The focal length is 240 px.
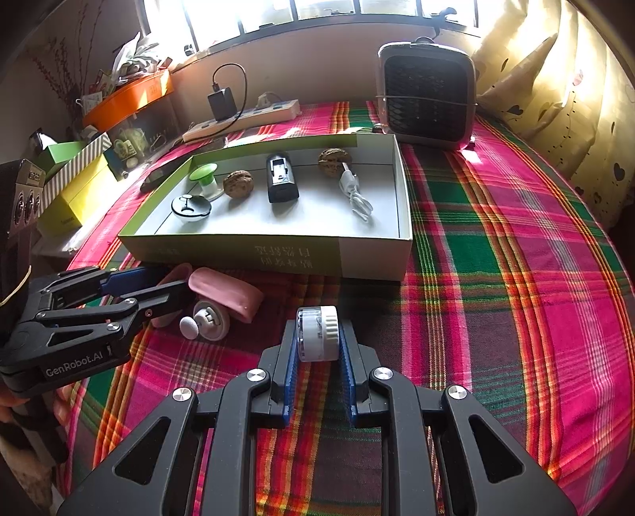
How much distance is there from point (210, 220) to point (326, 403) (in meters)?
0.187

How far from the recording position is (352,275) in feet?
0.478

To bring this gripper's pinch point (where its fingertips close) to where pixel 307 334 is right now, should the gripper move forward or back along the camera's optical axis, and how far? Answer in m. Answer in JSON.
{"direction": "back", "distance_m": 0.024}

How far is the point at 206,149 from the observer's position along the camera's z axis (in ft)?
1.105

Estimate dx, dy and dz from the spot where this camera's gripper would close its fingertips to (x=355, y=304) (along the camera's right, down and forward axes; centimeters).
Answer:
(2.2, -1.4, 1.0)

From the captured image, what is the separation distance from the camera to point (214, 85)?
14.62 inches

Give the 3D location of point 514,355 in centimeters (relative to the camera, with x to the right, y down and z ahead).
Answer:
(11.4, 5.1, 9.8)

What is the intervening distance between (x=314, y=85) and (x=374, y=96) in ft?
0.465

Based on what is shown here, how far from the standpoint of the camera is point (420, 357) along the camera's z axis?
0.371 feet

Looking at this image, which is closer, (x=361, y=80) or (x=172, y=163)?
(x=172, y=163)

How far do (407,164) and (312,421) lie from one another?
0.805ft

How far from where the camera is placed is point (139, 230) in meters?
0.197

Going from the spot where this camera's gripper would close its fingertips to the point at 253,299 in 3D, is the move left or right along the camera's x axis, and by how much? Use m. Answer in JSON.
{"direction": "left", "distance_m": 0.036}

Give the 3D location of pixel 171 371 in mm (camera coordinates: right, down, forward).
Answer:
(-92, 67, 126)

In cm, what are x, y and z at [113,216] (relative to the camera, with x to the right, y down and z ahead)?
(-33.4, -8.3, 29.6)

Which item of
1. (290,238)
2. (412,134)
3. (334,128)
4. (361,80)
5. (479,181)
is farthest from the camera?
(361,80)

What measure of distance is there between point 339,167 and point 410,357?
0.558ft

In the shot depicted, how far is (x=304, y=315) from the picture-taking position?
0.365 ft

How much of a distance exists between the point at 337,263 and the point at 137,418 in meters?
0.167

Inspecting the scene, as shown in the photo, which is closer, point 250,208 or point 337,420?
point 337,420

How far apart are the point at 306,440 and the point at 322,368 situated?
3.9 centimetres

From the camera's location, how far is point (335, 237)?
0.403 ft

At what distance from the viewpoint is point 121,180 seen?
0.421m

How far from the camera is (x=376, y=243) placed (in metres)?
0.121

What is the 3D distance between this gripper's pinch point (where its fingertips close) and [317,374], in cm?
2.3

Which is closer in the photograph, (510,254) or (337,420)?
(337,420)

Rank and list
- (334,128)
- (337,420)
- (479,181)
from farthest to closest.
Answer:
(334,128)
(479,181)
(337,420)
